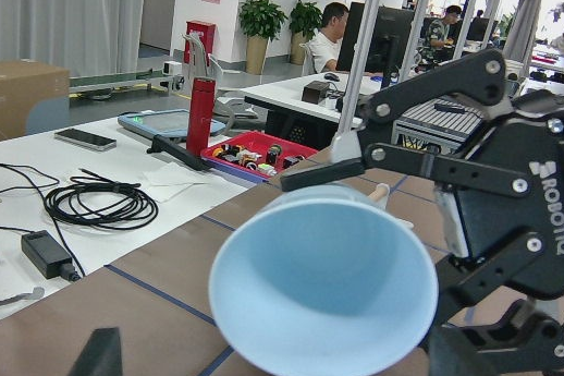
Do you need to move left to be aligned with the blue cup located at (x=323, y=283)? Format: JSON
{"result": false}

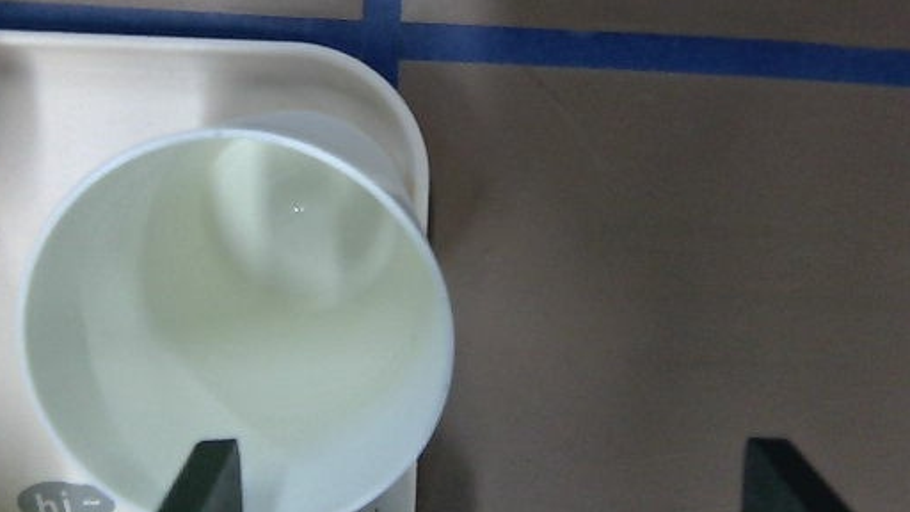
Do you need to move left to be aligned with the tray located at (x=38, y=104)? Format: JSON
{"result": true}

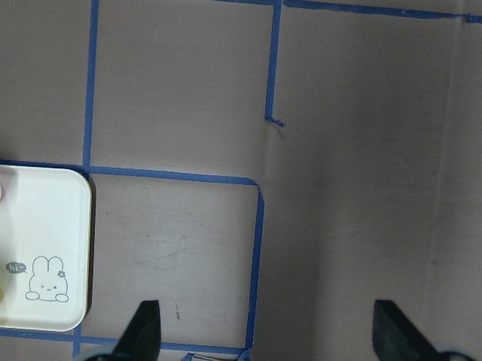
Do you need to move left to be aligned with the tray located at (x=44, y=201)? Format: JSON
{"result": true}

